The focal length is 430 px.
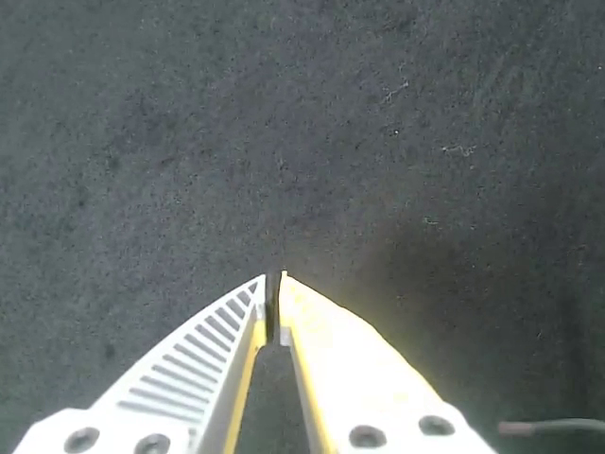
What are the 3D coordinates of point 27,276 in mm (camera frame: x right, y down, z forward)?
(-133, 27, 216)

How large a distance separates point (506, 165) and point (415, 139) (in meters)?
0.044

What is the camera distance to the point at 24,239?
0.215 m

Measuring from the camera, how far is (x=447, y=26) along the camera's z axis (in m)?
0.201

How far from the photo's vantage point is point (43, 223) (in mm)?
214

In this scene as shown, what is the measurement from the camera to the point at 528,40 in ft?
0.659

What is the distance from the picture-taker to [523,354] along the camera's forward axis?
210 mm

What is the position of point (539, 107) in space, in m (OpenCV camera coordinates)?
(0.116, -0.054, 0.203)

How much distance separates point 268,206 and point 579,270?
0.152 meters

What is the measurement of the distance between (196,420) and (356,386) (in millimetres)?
30

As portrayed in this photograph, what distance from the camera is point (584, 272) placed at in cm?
20.7

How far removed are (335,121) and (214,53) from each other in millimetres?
66

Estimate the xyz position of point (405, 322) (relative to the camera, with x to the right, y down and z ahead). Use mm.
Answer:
(55, 49, 211)

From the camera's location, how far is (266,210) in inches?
8.27

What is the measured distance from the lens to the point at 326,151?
0.207m

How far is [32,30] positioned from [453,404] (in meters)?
0.275

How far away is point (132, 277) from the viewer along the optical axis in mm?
214

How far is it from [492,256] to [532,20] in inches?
4.40
